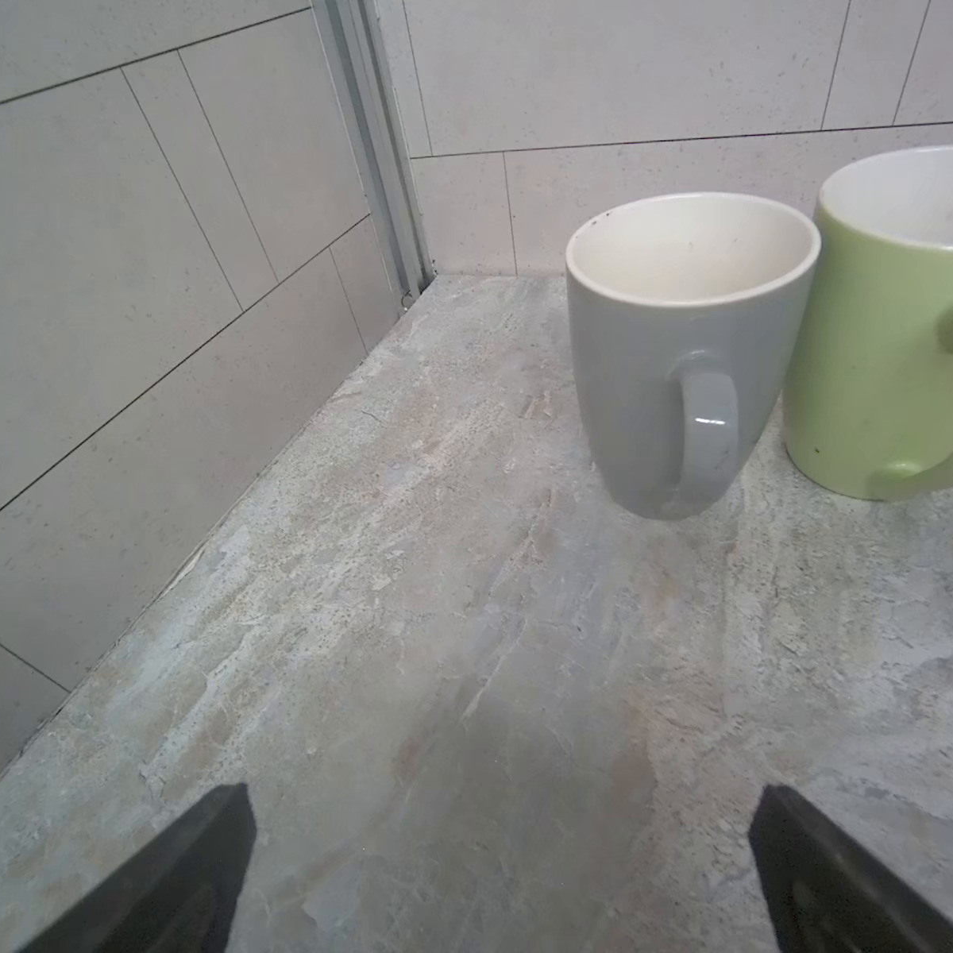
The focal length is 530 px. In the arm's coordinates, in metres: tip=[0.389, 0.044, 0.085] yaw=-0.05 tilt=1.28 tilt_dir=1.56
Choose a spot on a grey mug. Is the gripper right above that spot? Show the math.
Grey mug: pixel (673, 353)
Where the gripper would land: (544, 908)
Offset right in the image ~ 0.053 m
Offset up in the image ~ 0.112 m
Image right, in the arm's axes = (cos(yaw), sin(yaw)) = (cos(-0.05), sin(-0.05)) = (0.999, -0.050)
Image up, in the arm's axes = (-sin(yaw), cos(yaw)) = (0.050, 0.999)
Move = offset right * image right + offset up * image up = 0.053 * (0.999, -0.050) + 0.112 * (0.050, 0.999) = (0.059, 0.109) m
Target = tip + move = (0.389, 0.044) + (0.059, 0.109) = (0.448, 0.153) m
Length of the move = sqrt(0.059**2 + 0.109**2) = 0.124 m
Lined up (within 0.02 m)? 0.124 >= 0.02, so no
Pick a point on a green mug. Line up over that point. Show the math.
Green mug: pixel (919, 332)
Where the gripper would land: (544, 908)
Offset right in the image ~ 0.130 m
Offset up in the image ~ 0.118 m
Image right, in the arm's axes = (cos(yaw), sin(yaw)) = (cos(-0.05), sin(-0.05)) = (0.999, -0.050)
Image up, in the arm's axes = (-sin(yaw), cos(yaw)) = (0.050, 0.999)
Move = offset right * image right + offset up * image up = 0.130 * (0.999, -0.050) + 0.118 * (0.050, 0.999) = (0.136, 0.111) m
Target = tip + move = (0.389, 0.044) + (0.136, 0.111) = (0.525, 0.155) m
Length of the move = sqrt(0.136**2 + 0.111**2) = 0.176 m
Lined up before moving (within 0.02 m)? 0.176 >= 0.02, so no
